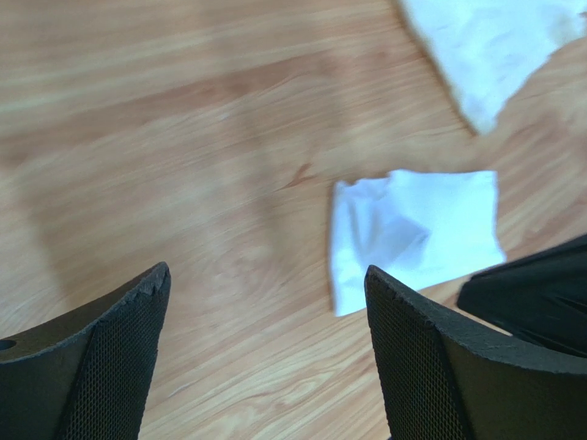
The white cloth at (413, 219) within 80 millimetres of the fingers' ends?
No
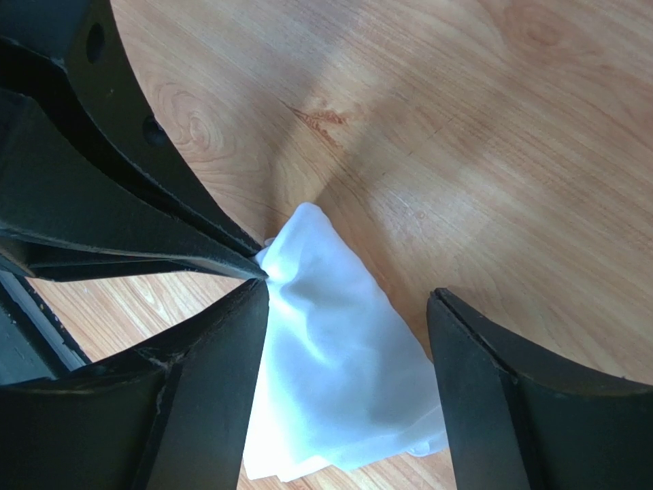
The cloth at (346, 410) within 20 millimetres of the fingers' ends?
No
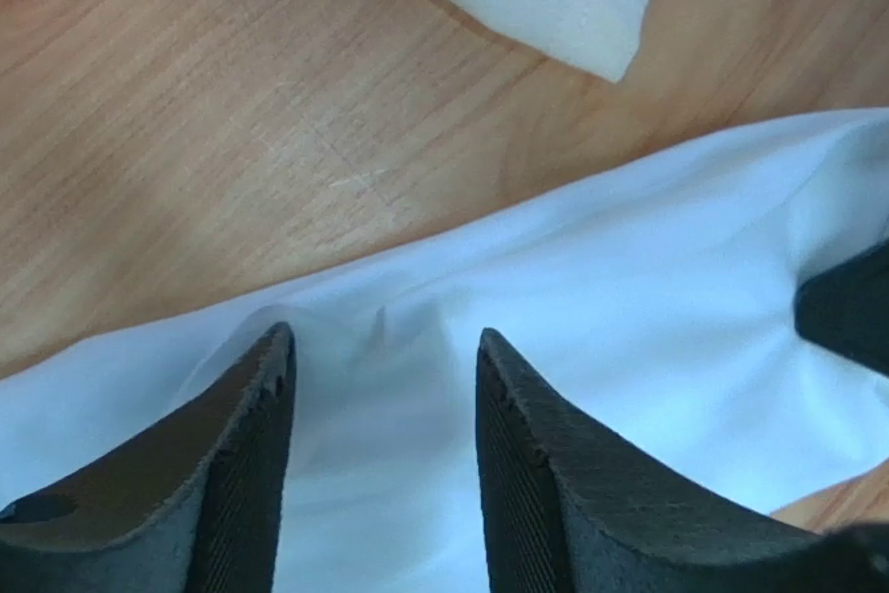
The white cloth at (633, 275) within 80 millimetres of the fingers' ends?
Yes
